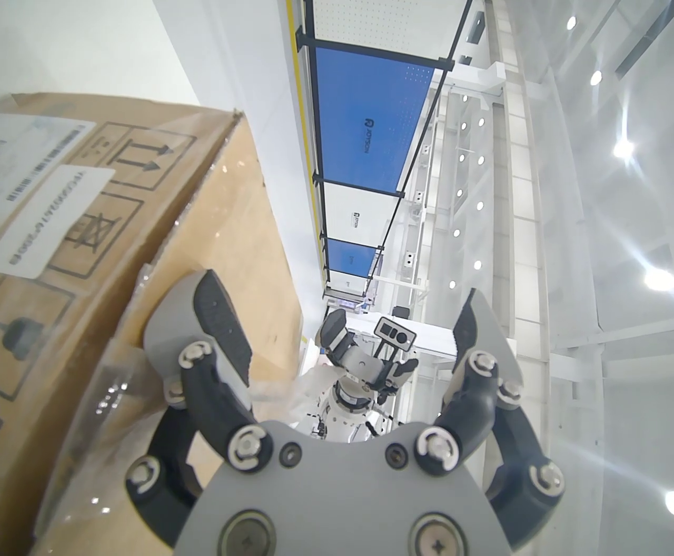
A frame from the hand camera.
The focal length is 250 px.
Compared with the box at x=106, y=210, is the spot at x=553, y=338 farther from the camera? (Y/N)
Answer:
Y.
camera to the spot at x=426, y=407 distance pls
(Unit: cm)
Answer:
643 cm.
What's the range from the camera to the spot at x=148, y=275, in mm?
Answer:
80 mm.
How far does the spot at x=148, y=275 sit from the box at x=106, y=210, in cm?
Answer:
3 cm.
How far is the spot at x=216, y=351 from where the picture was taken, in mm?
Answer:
77 mm.
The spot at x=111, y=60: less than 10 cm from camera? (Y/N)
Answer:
N.
